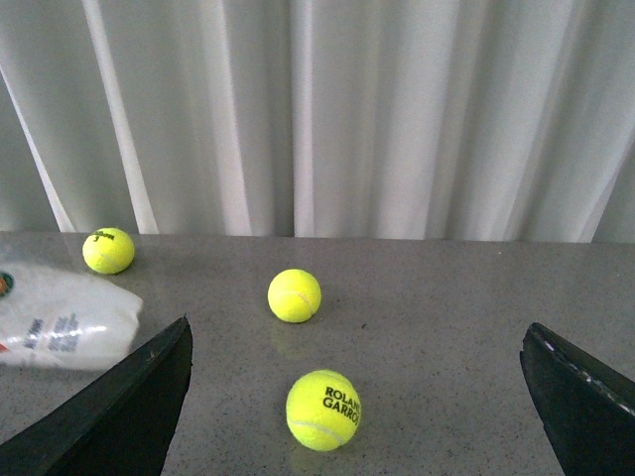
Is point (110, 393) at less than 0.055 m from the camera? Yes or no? No.
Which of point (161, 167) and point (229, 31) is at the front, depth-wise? point (229, 31)
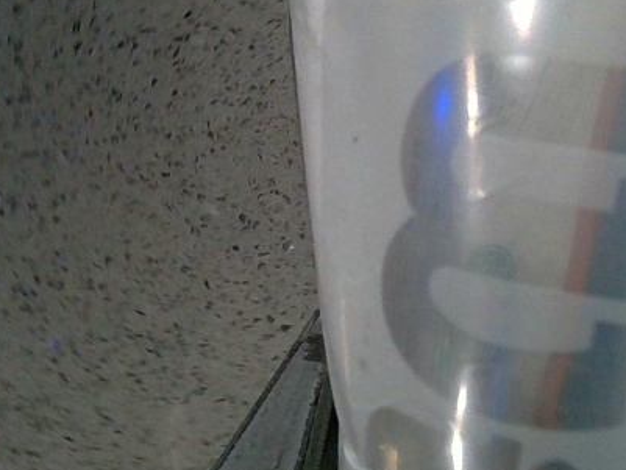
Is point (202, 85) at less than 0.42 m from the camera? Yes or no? Yes.
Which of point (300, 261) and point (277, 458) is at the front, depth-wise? point (277, 458)
